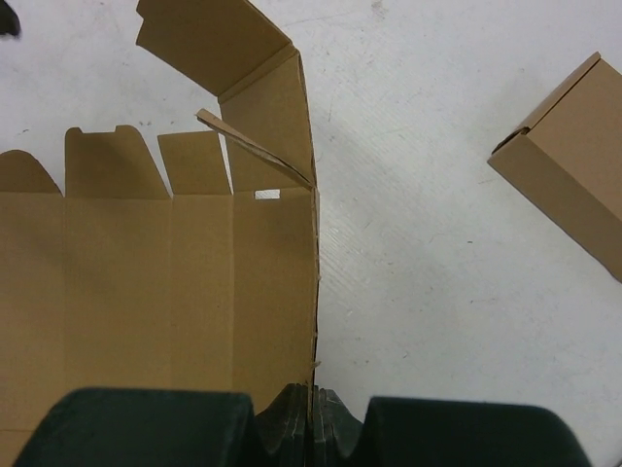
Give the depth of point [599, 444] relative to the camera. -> The camera sees point [599, 444] at a depth of 28.0cm.
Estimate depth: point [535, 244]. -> In this image, the depth of point [535, 244] is roughly 30.2cm.
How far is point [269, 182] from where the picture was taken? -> Looking through the camera, point [269, 182] is about 19.2cm away.
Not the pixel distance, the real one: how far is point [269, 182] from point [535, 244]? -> The distance of point [269, 182] from point [535, 244] is about 23.0cm.
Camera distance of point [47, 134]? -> The depth of point [47, 134] is 30.4cm.
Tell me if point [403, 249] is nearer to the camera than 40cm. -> Yes.
